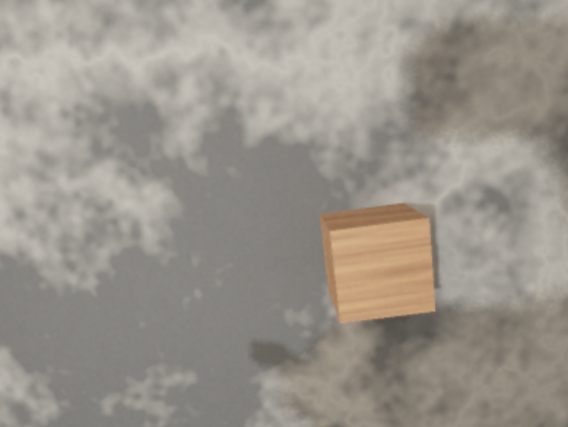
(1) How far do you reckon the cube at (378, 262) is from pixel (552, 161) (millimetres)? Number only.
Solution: 94
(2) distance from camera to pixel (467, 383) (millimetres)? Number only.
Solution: 247
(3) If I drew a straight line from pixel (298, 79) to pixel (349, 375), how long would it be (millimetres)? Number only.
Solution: 135
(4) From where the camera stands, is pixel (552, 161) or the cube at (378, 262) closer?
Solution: cube at (378, 262)
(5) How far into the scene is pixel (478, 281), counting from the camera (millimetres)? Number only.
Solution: 238
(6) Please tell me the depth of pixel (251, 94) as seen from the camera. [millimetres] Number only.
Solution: 220
